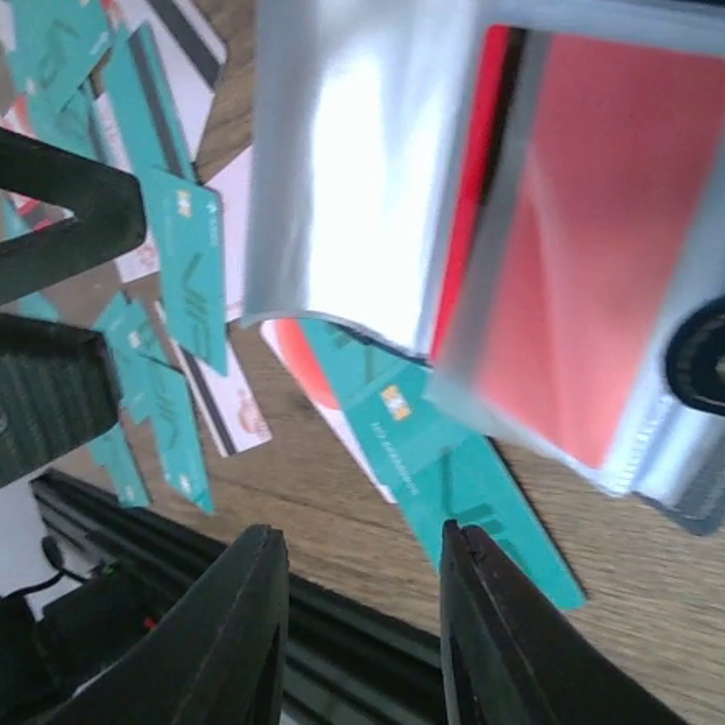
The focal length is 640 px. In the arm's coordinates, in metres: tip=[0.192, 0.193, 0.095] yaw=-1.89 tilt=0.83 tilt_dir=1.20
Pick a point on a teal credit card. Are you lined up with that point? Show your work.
Teal credit card: at (443, 471)
Going straight down, the gripper lands at: (600, 407)
Offset right in the image ≈ -0.053 m
Offset up in the image ≈ -0.050 m
Image right, in the arm's axes = (cos(yaw), sin(yaw)) = (cos(-1.89), sin(-1.89)) = (-0.314, -0.949)
Image up, in the arm's axes = (-sin(yaw), cos(yaw)) = (0.949, -0.314)
Move = offset right × image right + offset up × image up = -0.053 × (-0.314, -0.949) + (-0.050) × (0.949, -0.314) = (-0.031, 0.066) m
New position = tip + move = (0.192, 0.193) + (-0.031, 0.066) = (0.161, 0.259) m
Distance to move = √((-0.031)² + 0.066²) = 0.073 m
Lined up (within 0.02 m)? 0.073 ≥ 0.02, so no
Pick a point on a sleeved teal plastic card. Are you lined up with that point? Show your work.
Sleeved teal plastic card: at (110, 449)
Going straight down, the gripper lands at: (600, 407)
Offset right in the image ≈ -0.344 m
Offset up in the image ≈ -0.181 m
Image right, in the arm's axes = (cos(yaw), sin(yaw)) = (cos(-1.89), sin(-1.89)) = (-0.314, -0.949)
Image up, in the arm's axes = (-sin(yaw), cos(yaw)) = (0.949, -0.314)
Move = offset right × image right + offset up × image up = -0.344 × (-0.314, -0.949) + (-0.181) × (0.949, -0.314) = (-0.064, 0.383) m
New position = tip + move = (0.192, 0.193) + (-0.064, 0.383) = (0.128, 0.576) m
Distance to move = √((-0.064)² + 0.383²) = 0.388 m
Lined up (within 0.02 m)? 0.388 ≥ 0.02, so no
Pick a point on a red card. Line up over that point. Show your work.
Red card: at (628, 125)
Going straight down, the gripper lands at: (600, 407)
Offset right in the image ≈ -0.003 m
Offset up in the image ≈ 0.058 m
Image right, in the arm's axes = (cos(yaw), sin(yaw)) = (cos(-1.89), sin(-1.89)) = (-0.314, -0.949)
Image up, in the arm's axes = (-sin(yaw), cos(yaw)) = (0.949, -0.314)
Move = offset right × image right + offset up × image up = -0.003 × (-0.314, -0.949) + 0.058 × (0.949, -0.314) = (0.056, -0.015) m
New position = tip + move = (0.192, 0.193) + (0.056, -0.015) = (0.248, 0.178) m
Distance to move = √(0.056² + (-0.015)²) = 0.058 m
Lined up to begin with (within 0.02 m)? 0.058 ≥ 0.02, so no
